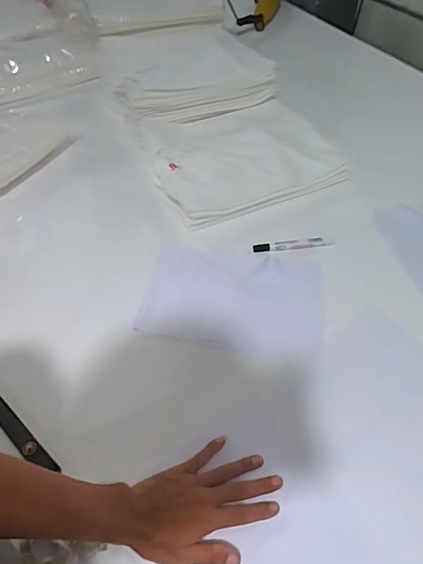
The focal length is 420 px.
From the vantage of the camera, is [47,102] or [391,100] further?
[47,102]

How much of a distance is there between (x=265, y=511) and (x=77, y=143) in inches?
31.60

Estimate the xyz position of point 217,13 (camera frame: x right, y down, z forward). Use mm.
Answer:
(16, -713, 1125)

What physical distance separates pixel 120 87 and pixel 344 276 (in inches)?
25.14

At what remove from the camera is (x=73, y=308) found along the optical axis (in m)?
0.935

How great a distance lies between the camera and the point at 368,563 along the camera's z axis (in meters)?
0.457

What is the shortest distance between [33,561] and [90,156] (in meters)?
0.743

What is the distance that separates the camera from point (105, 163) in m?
0.921

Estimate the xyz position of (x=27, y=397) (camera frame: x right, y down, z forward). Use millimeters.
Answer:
(-256, 161, 585)

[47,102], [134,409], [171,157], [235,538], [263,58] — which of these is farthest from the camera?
[47,102]

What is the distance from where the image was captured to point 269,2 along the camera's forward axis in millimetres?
1260

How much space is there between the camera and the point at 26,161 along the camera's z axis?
2.886 ft

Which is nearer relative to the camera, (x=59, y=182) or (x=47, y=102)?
(x=59, y=182)

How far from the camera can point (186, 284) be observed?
0.745 metres

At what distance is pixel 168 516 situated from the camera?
453 millimetres

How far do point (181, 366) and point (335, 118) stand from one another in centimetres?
62.1

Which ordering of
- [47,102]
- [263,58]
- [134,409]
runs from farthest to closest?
[47,102], [263,58], [134,409]

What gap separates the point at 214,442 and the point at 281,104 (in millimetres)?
747

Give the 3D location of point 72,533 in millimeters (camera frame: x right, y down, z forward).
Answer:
(-137, 248, 413)

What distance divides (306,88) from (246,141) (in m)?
0.199

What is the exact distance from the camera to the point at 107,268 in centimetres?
92.3

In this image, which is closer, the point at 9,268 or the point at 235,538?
the point at 235,538

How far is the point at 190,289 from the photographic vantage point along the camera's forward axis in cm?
74.2
